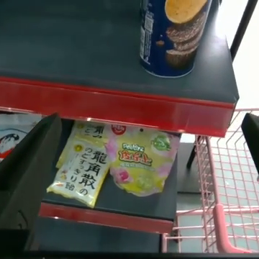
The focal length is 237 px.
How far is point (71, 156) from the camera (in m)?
0.652
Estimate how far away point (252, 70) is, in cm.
192.5
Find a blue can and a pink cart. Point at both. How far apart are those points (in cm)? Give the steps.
Blue can: at (175, 36), depth ≈ 22.0 cm
Pink cart: at (220, 223), depth ≈ 37.6 cm
Gap across the image ≈ 25.8 cm
Depth gap = 37.6 − 22.0 = 15.6 cm
Distance = √(gap across the image² + depth gap²) = √(25.8² + 15.6²) = 30.1 cm
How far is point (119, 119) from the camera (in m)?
0.266
